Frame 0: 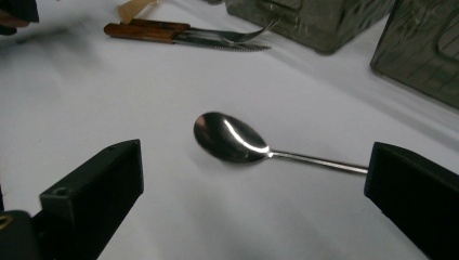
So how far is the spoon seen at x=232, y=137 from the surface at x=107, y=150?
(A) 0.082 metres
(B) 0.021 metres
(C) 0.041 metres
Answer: (A) 0.082 metres
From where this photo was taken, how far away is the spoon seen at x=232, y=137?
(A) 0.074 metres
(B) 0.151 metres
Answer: (B) 0.151 metres
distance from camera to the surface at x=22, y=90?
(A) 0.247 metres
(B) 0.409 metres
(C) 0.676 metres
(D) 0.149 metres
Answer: (A) 0.247 metres
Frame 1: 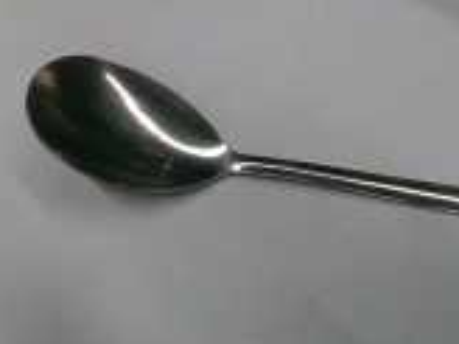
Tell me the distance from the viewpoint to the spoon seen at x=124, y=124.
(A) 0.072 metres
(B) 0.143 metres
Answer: (B) 0.143 metres
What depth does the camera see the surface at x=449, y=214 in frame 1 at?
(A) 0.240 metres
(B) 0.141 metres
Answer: (B) 0.141 metres
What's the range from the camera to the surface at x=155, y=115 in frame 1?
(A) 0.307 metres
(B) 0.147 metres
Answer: (B) 0.147 metres
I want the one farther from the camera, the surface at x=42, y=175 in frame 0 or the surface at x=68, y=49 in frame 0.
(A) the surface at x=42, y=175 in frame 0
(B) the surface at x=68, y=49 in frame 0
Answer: (B) the surface at x=68, y=49 in frame 0
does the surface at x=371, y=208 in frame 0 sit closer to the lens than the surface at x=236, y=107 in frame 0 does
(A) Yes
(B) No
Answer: (A) Yes
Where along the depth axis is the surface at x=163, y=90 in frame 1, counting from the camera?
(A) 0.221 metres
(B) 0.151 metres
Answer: (B) 0.151 metres
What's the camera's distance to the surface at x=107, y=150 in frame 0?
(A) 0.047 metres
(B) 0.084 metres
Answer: (B) 0.084 metres
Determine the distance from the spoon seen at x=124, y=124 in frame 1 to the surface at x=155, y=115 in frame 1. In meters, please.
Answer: 0.008 metres.
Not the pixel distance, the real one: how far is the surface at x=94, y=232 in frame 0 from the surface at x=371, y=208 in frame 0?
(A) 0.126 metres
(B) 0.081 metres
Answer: (A) 0.126 metres
